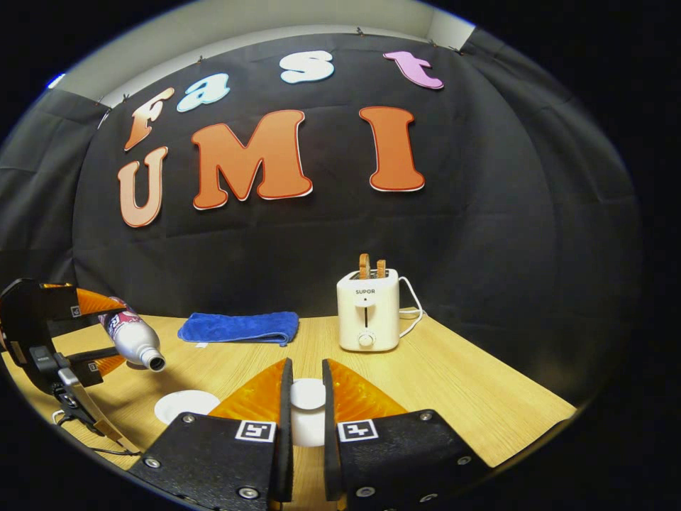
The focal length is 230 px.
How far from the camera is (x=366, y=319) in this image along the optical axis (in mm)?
399

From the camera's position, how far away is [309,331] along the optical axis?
0.551 metres

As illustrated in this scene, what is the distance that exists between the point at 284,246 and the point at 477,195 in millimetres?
581

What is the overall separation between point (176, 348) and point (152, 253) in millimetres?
408

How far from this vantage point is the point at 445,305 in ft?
2.022

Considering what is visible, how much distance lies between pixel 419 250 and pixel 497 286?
0.998 ft

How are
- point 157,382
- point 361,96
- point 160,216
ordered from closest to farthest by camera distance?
point 157,382 < point 361,96 < point 160,216

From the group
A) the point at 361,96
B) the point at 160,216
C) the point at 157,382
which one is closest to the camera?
the point at 157,382

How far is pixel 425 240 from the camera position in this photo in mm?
591

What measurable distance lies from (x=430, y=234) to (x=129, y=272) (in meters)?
1.053

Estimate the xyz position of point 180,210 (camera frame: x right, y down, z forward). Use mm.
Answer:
(-490, -167, 562)

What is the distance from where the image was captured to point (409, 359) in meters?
0.363

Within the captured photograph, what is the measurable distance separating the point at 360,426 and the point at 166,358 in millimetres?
522

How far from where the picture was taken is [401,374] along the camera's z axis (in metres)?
0.316

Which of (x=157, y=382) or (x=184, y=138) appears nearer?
(x=157, y=382)

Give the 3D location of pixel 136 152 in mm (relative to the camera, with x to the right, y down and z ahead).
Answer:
(-764, -478, 513)

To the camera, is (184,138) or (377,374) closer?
(377,374)

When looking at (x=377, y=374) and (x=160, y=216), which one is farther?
(x=160, y=216)

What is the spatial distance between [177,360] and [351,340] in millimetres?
386

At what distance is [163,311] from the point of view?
2.001 feet

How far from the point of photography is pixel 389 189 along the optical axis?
56.3 centimetres

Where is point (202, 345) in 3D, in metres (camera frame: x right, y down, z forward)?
(-0.329, 0.254, 0.435)

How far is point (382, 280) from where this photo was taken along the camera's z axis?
406 mm
